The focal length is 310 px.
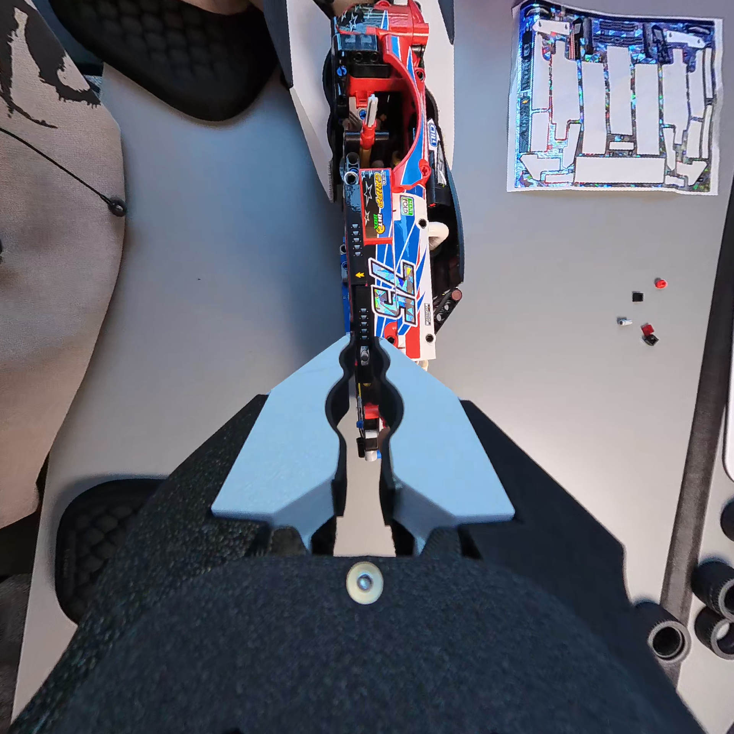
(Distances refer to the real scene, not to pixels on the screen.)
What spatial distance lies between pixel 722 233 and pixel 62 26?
62.0cm

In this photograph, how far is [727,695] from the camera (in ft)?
0.997

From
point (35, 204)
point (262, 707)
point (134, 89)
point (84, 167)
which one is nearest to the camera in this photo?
point (262, 707)

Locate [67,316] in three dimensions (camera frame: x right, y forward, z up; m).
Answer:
(-0.242, 0.249, 0.041)

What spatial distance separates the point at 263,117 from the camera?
0.892ft

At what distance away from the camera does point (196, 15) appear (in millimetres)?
249

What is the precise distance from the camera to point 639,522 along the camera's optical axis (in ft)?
0.969

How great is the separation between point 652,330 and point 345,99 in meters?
0.323

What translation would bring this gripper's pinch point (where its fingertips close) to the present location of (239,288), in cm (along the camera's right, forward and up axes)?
(-11.4, 12.2, 5.5)

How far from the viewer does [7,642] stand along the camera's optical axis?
961mm

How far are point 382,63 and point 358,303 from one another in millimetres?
127

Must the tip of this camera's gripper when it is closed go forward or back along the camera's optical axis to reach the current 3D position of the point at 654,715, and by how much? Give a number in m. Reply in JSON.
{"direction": "back", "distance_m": 0.114}

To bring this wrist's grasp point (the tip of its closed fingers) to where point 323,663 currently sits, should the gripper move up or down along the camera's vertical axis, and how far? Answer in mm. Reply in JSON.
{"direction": "down", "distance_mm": 54}

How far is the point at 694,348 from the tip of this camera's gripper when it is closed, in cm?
34.2

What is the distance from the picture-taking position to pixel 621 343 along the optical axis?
0.290m

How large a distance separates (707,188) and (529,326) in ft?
0.697

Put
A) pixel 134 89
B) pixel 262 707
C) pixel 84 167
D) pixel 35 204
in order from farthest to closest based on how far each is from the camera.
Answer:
pixel 134 89, pixel 84 167, pixel 35 204, pixel 262 707

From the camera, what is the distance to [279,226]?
27.5 cm

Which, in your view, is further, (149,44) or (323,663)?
(149,44)

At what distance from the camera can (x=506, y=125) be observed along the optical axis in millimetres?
280

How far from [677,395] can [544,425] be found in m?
0.132

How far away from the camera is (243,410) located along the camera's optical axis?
8.9cm

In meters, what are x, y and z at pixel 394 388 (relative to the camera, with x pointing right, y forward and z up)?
(0.009, 0.100, -0.007)

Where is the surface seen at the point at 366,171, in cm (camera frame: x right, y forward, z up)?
(0.0, 15.2, 9.7)

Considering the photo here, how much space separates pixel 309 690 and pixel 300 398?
0.065 m

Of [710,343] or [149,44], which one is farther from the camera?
[710,343]

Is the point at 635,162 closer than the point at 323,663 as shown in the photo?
No
